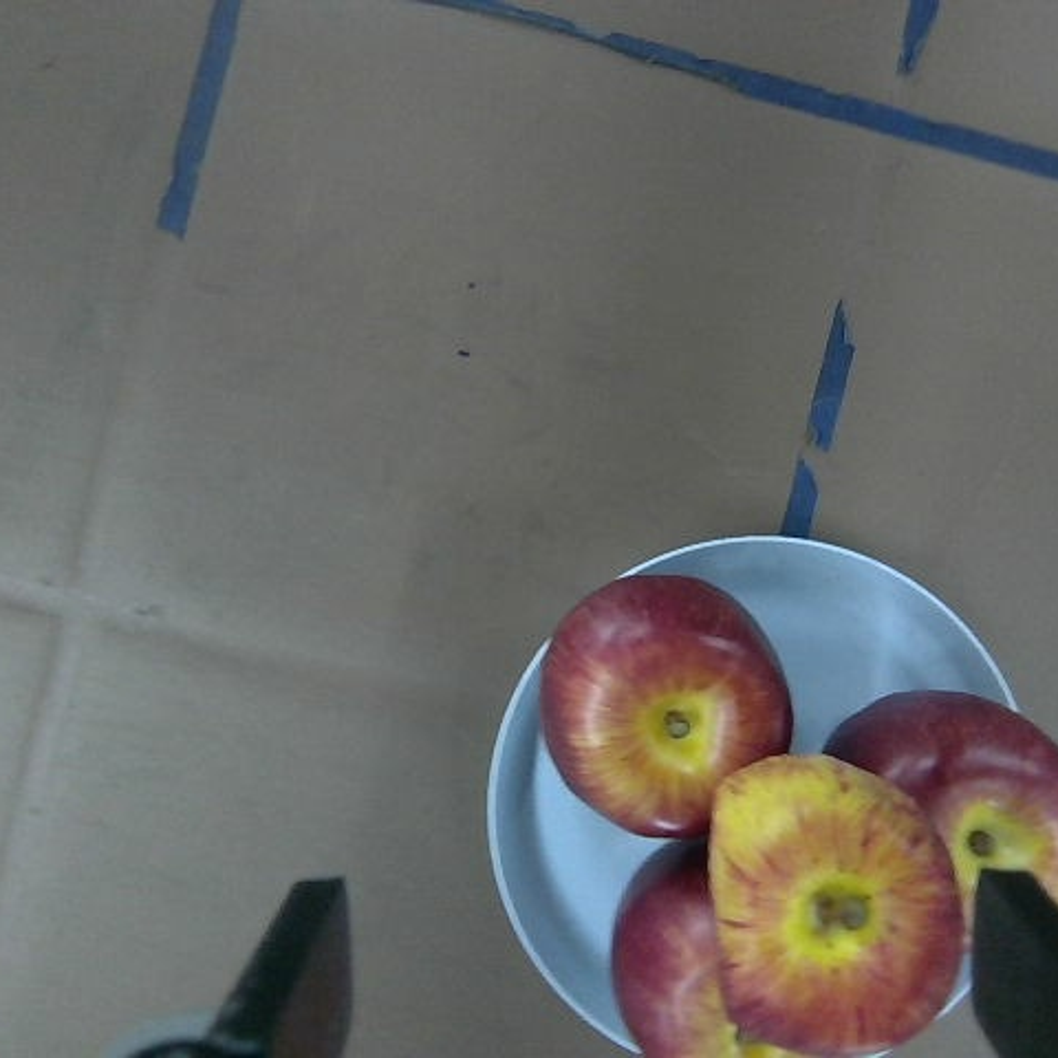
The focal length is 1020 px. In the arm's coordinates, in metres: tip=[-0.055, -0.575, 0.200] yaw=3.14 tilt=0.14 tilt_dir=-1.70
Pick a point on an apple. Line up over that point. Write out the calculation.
Apple: pixel (666, 693)
Spot straight below the gripper: (618, 761)
Gap right in the picture ~ 0.014 m
Gap up in the picture ~ 0.019 m
Picture right, in the arm's axes = (cos(yaw), sin(yaw)) = (cos(3.14), sin(3.14)) = (-1.000, 0.002)
Picture up, in the arm's axes = (-sin(yaw), cos(yaw)) = (-0.002, -1.000)
Move = gap right * picture right + gap up * picture up = 0.014 * (-1.000, 0.002) + 0.019 * (-0.002, -1.000) = (-0.014, -0.019) m
Goal = tip + move = (-0.055, -0.575) + (-0.014, -0.019) = (-0.069, -0.594) m
Distance to move = sqrt((-0.014)**2 + (-0.019)**2) = 0.024 m
Lined up before moving (within 0.02 m)? 0.024 >= 0.02, so no
